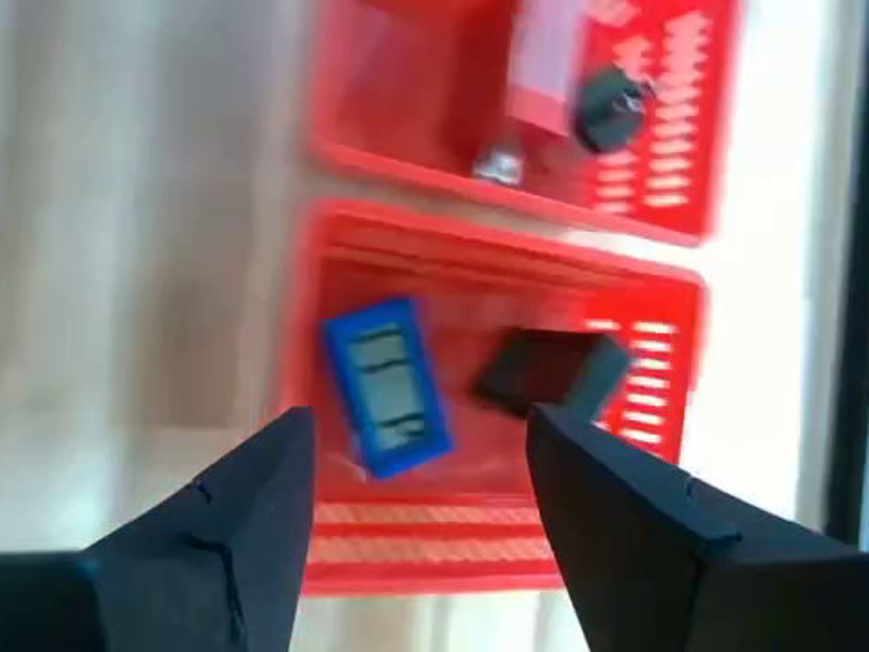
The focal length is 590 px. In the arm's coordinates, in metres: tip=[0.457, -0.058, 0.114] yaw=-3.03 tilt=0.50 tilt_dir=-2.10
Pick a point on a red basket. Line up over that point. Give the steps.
Red basket: at (431, 531)
Spot straight below the gripper: (309, 383)
Gap right in the image ≈ 0.041 m
Gap up in the image ≈ -0.053 m
Image right, in the arm's axes = (cos(yaw), sin(yaw)) = (cos(-3.03), sin(-3.03)) = (-0.994, -0.111)
Image up, in the arm's axes = (-sin(yaw), cos(yaw)) = (0.111, -0.994)
Move = gap right × image right + gap up × image up = 0.041 × (-0.994, -0.111) + (-0.053) × (0.111, -0.994) = (-0.047, 0.048) m
Target = tip + move = (0.457, -0.058) + (-0.047, 0.048) = (0.410, -0.010) m
Distance to move = √((-0.047)² + 0.048²) = 0.067 m
Lined up to begin with (within 0.02 m)? 0.067 ≥ 0.02, so no
